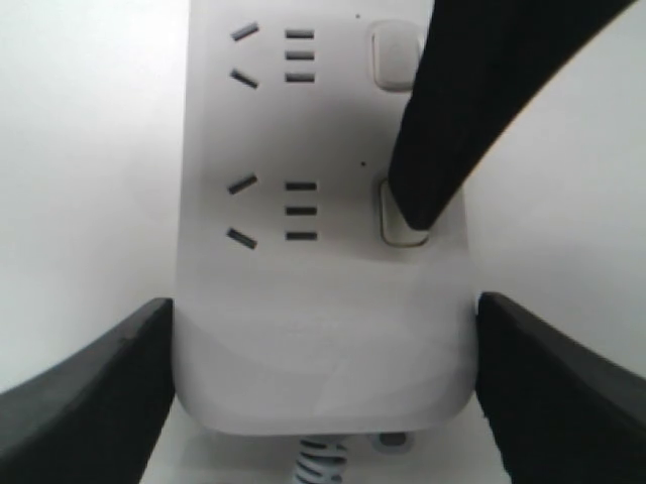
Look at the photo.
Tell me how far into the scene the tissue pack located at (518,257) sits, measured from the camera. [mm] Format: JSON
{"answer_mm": null}
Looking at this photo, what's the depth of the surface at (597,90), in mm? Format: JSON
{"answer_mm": 162}
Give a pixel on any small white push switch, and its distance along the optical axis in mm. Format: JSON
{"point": [394, 239], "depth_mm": 108}
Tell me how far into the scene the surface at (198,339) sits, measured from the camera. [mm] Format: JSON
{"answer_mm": 101}
